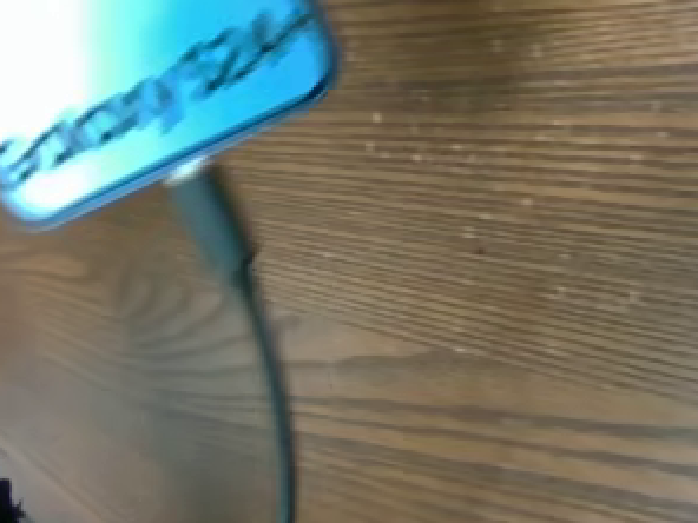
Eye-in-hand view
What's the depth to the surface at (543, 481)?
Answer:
Somewhere near 24.5 cm.
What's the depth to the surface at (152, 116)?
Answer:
Somewhere near 14.1 cm.
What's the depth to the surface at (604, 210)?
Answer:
Somewhere near 19.8 cm.
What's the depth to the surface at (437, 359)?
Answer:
Somewhere near 26.2 cm.
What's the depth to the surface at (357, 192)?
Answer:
Somewhere near 26.5 cm.
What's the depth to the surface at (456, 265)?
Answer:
Somewhere near 24.2 cm.
